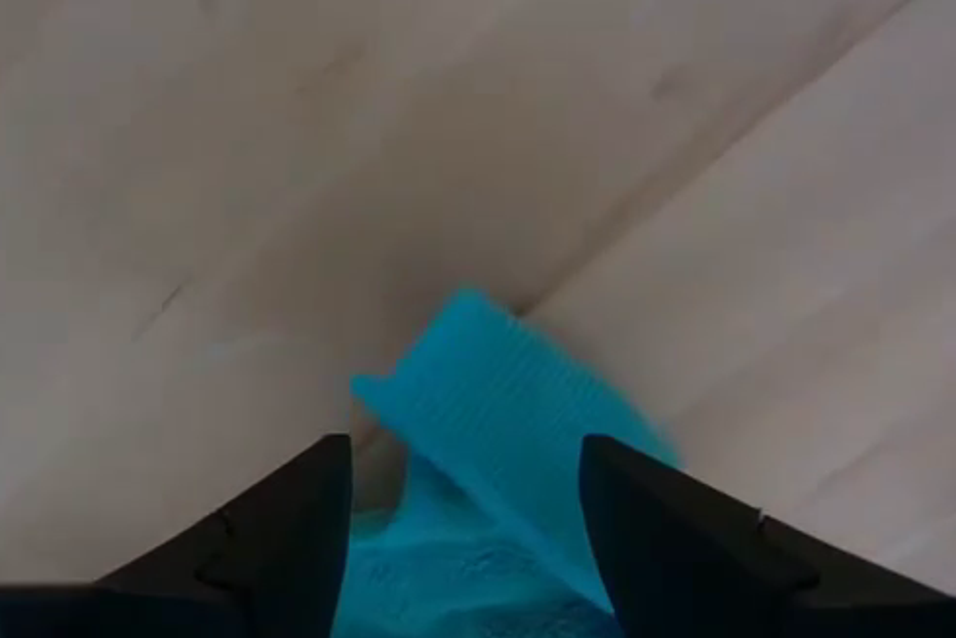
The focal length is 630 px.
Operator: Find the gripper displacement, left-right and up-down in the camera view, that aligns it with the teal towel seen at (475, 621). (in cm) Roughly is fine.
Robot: right 0 cm and down 6 cm
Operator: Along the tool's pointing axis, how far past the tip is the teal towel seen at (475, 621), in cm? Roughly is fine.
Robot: 2 cm
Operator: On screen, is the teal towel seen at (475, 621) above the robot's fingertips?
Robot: no
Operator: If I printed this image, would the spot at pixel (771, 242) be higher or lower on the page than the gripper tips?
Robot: higher
